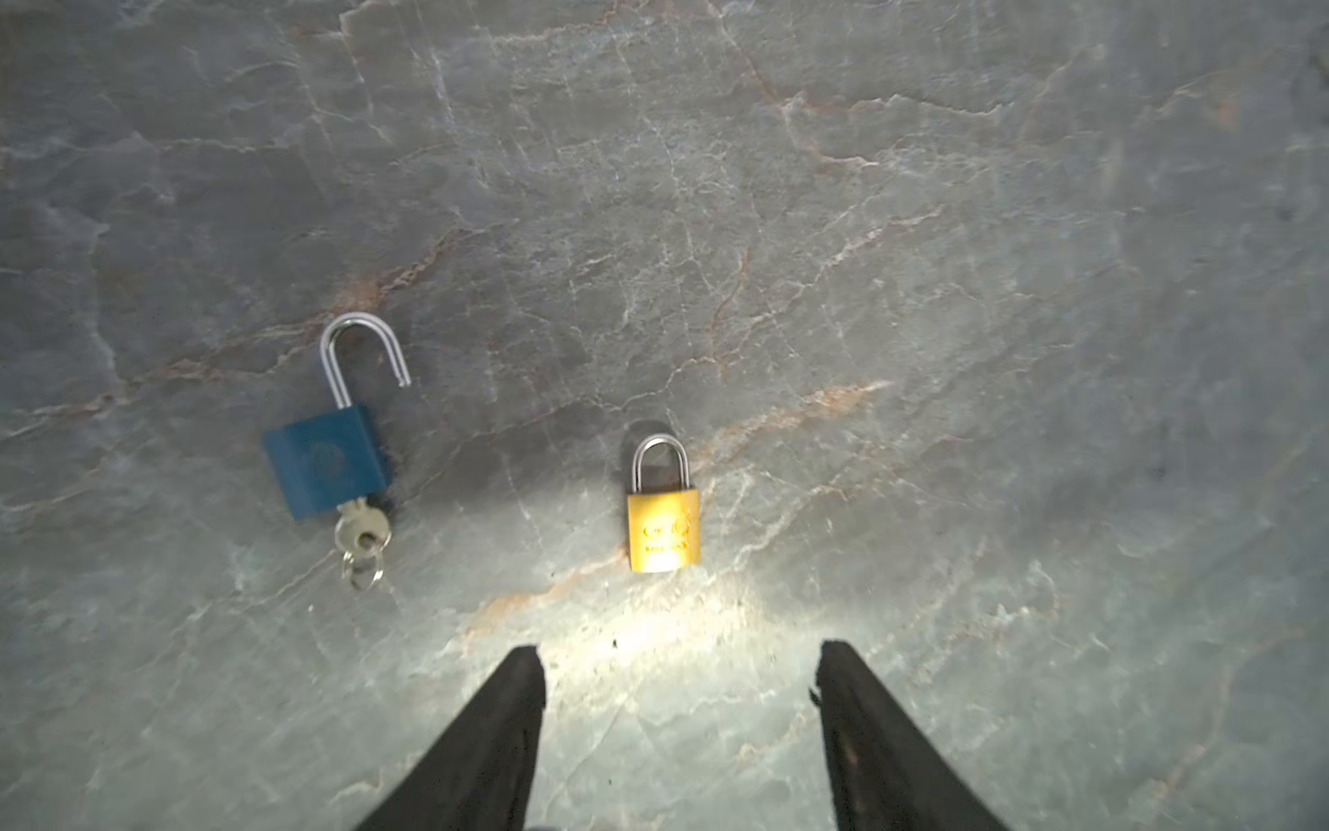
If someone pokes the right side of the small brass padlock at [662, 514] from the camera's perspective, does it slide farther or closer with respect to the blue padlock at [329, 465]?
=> closer
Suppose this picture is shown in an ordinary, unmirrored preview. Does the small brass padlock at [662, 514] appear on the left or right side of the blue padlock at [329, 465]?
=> right
